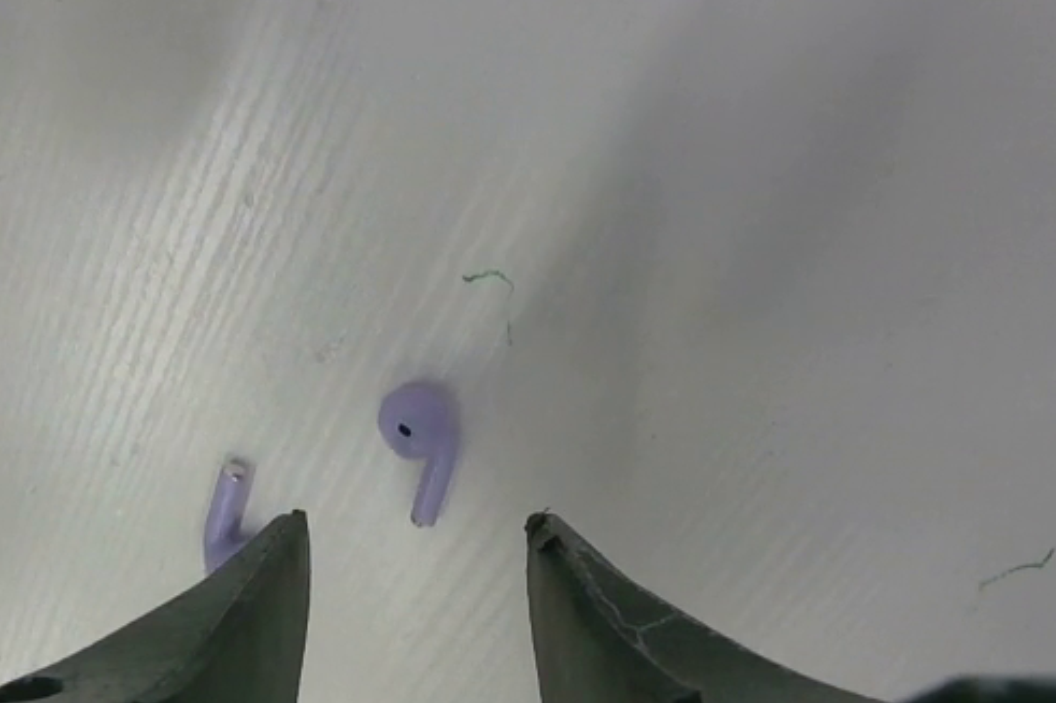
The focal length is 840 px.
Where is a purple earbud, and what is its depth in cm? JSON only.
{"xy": [420, 431], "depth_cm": 17.5}
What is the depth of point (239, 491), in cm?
19.4
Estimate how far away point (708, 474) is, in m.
0.185
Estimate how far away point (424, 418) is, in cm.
17.5
